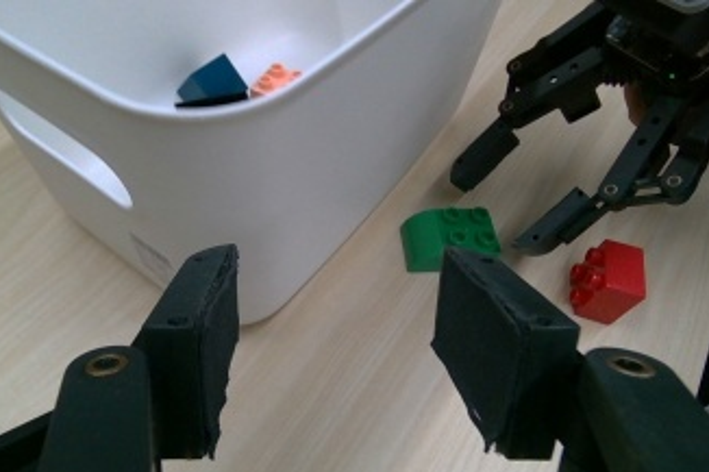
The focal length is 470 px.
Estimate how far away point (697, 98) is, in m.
0.196
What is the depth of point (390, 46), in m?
0.160
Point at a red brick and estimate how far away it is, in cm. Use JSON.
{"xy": [607, 281], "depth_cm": 23.0}
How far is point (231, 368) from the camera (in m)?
0.235
